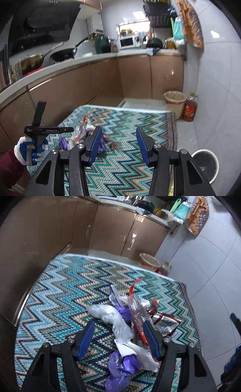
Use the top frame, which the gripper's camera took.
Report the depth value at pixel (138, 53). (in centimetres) 106.0 cm
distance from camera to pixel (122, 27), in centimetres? 141.7 cm
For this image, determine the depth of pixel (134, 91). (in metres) 1.386 m
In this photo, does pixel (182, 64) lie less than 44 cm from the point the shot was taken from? no
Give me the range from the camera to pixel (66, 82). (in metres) 0.561 m
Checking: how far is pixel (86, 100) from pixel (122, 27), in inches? 68.3 in
